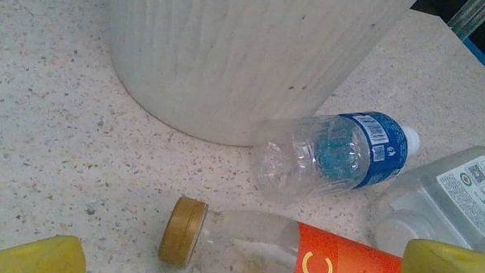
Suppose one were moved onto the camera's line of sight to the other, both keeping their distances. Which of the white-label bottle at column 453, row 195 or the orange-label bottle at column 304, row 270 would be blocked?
The white-label bottle

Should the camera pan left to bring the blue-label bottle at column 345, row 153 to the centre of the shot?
No

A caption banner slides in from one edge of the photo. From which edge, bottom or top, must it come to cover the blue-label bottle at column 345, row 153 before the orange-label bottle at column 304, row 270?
Top

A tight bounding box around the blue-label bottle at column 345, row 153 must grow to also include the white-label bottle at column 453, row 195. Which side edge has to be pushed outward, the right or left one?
Right

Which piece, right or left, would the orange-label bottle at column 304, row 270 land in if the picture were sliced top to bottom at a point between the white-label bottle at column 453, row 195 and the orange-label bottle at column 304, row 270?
Left

